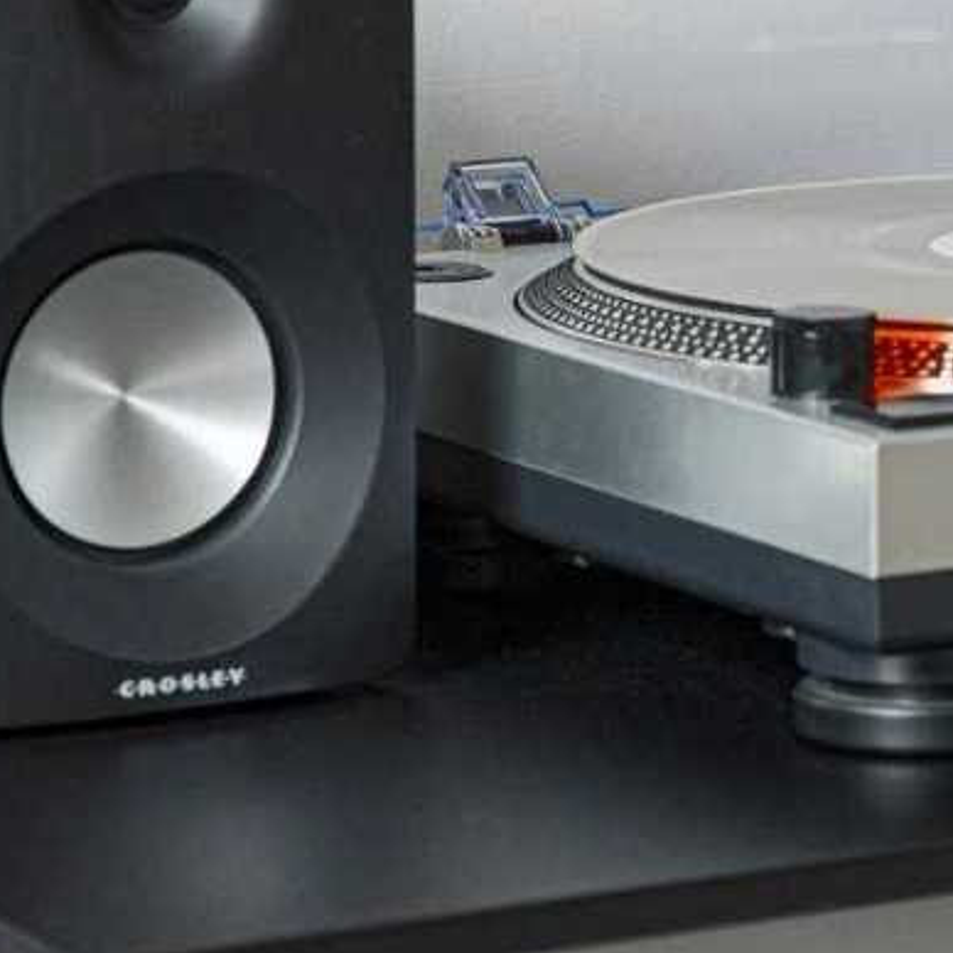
(1) camera to the turntable rubber foot located at (x=922, y=698) distance pls
(Unit: m) Number only.
Solution: 1.79
(2) Is the silver speaker cone located at (x=138, y=401) more than 3 m from where the picture was taken? Write 1 for yes and 0 for no.
Solution: 0
(3) For the log: distance between the silver speaker cone located at (x=138, y=401) and the turntable rubber foot located at (x=922, y=698), in m? Number only.
Solution: 0.22
(4) How far does the camera sit from the point at (x=364, y=158), in m? Number only.
Solution: 1.83
(5) between the point at (x=779, y=504) and the point at (x=944, y=15) which is further from camera
Solution: point at (x=944, y=15)
(6) Let me know whether the point at (x=681, y=423) is farther from the camera than 0.9 m. Write 1 for yes and 0 for no.
Solution: 1
(7) distance the point at (x=779, y=504) and the point at (x=944, y=15)
(Unit: m) Number only.
Solution: 0.36
